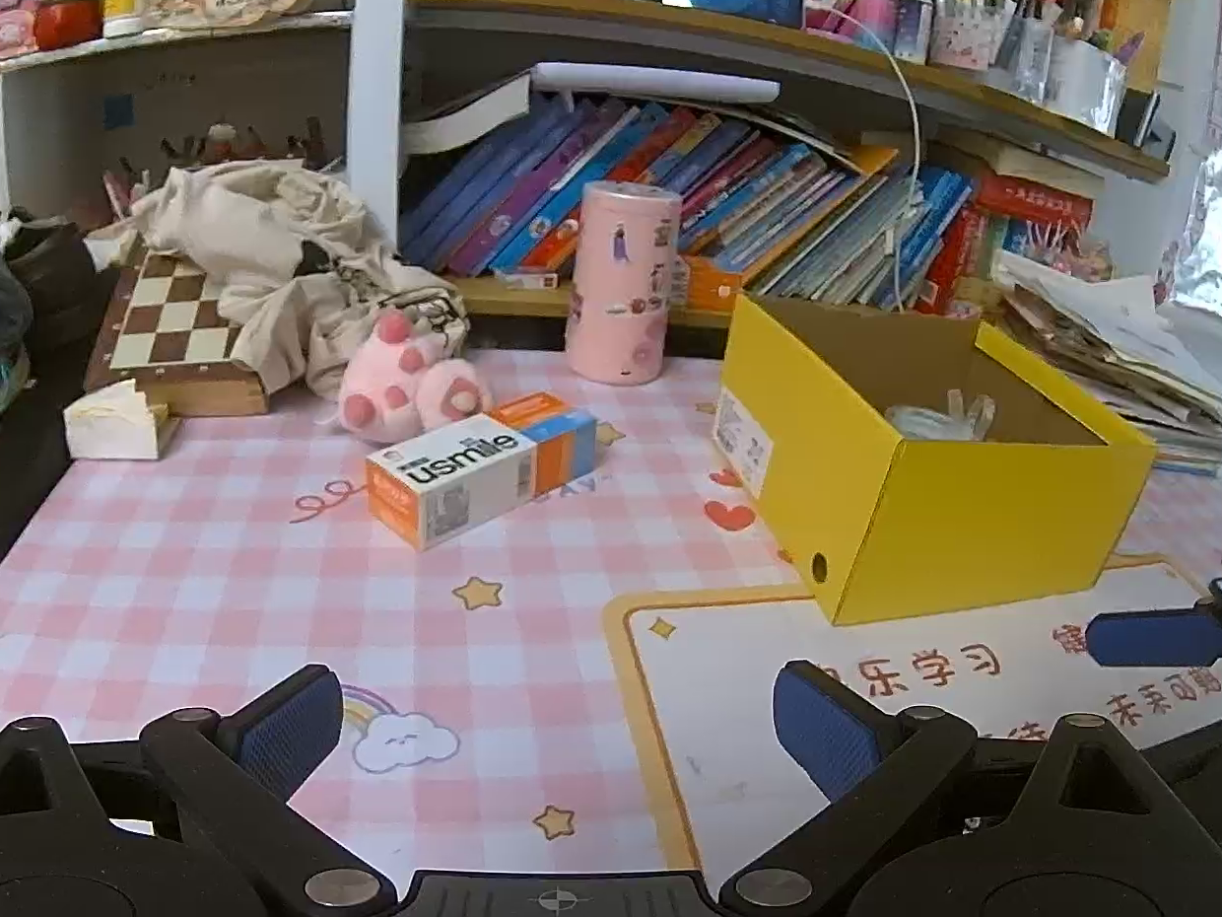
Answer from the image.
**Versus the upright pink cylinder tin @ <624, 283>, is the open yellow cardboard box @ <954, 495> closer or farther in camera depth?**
closer

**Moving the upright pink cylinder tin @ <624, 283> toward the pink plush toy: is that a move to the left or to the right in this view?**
left

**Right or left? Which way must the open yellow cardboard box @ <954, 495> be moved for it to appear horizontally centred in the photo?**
left

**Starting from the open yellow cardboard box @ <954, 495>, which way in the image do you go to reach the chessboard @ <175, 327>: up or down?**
up

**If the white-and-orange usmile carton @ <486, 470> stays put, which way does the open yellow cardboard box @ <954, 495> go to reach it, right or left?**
left

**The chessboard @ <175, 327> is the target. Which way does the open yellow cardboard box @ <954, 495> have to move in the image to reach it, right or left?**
left

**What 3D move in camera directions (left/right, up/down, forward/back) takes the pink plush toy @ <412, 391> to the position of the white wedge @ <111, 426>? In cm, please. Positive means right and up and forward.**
-21.9, -1.9, -2.1

